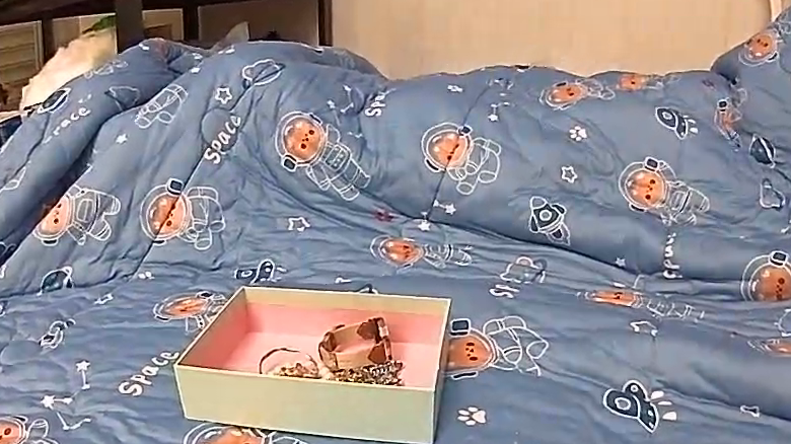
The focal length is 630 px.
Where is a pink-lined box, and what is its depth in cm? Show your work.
Location: (271, 324)
Edge pixels: (188, 349), (441, 372)
Span in pixels = sqrt((441 - 188)**2 + (372 - 349)**2) = 254 px
Actual span ~ 21.6 cm
Distance from the camera = focal length * actual span / span in pixels = 630 * 21.6 / 254 = 53.6 cm
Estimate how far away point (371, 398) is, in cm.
43.7
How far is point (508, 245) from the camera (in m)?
0.766
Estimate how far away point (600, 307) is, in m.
0.601
